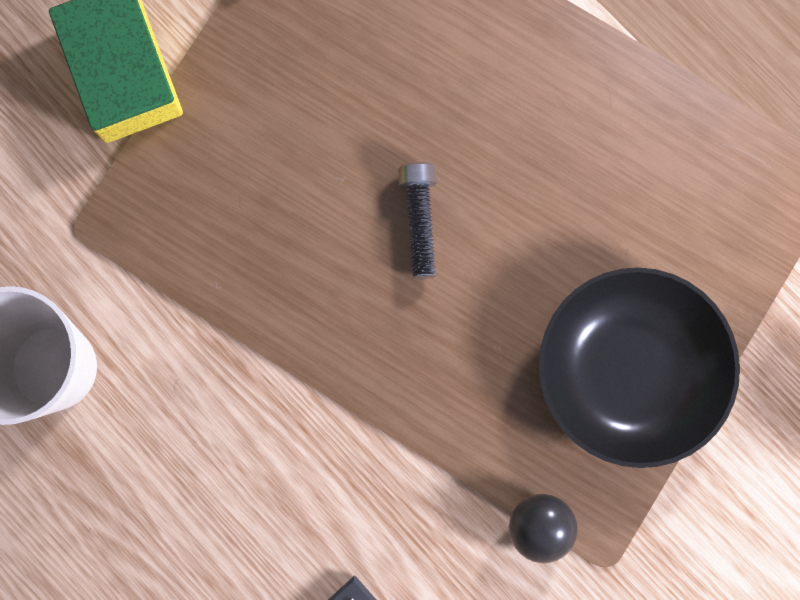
depth from camera for the bolt at (420, 215)
Give it in m. Digits only.
Answer:
0.82
Estimate the distance from the camera to the cup at (40, 357). Give it in m. Digits only.
Answer:
0.83
How far back from the lens is the sponge at (115, 65), in m? Digits only.
Answer:
0.82
How far off is the spot at pixel (751, 376) from whoever took this picture, in m? Digits only.
Answer:
0.83
